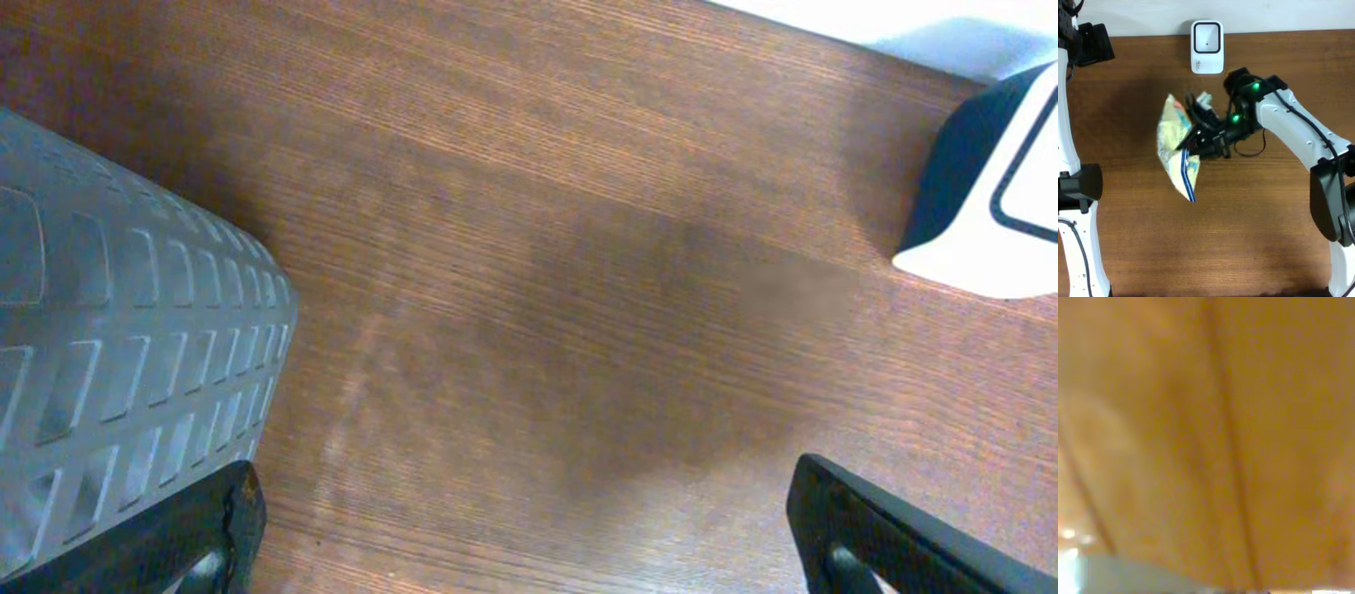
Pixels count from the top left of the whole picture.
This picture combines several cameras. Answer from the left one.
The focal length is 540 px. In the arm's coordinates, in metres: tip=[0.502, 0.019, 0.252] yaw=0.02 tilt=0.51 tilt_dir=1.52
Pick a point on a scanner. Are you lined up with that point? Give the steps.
Scanner: at (993, 181)
Spot straight below the gripper: (513, 368)
Offset right in the image ≈ 0.266 m
Offset up in the image ≈ 0.110 m
Image right, in the arm's axes = (cos(yaw), sin(yaw)) = (cos(0.02), sin(0.02)) = (1.000, 0.020)
Image up, in the arm's axes = (-sin(yaw), cos(yaw)) = (-0.020, 1.000)
Move = offset right * image right + offset up * image up = 0.266 * (1.000, 0.020) + 0.110 * (-0.020, 1.000) = (0.264, 0.115) m
New position = tip + move = (0.502, 0.019) + (0.264, 0.115) = (0.766, 0.134) m
Distance to move = sqrt(0.264^2 + 0.115^2) = 0.288 m
Lined up (within 0.02 m)? 0.288 >= 0.02, so no
